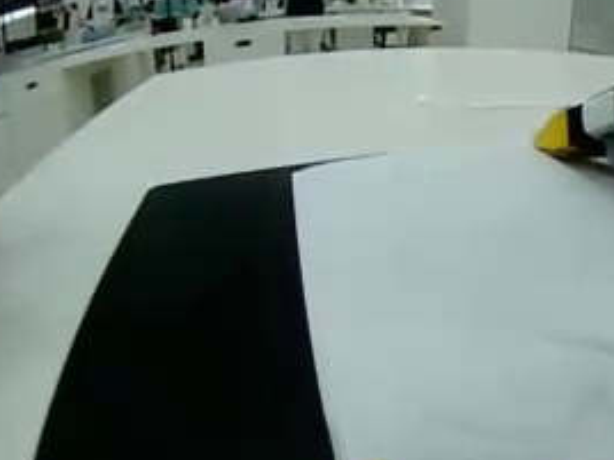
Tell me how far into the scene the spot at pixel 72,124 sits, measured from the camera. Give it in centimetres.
230.4

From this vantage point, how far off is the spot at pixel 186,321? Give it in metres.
0.201

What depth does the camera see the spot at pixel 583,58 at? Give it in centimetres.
94.0

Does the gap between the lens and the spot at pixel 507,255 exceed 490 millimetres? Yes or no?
no

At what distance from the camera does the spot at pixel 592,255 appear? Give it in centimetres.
19.2

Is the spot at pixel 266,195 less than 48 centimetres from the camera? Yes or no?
yes

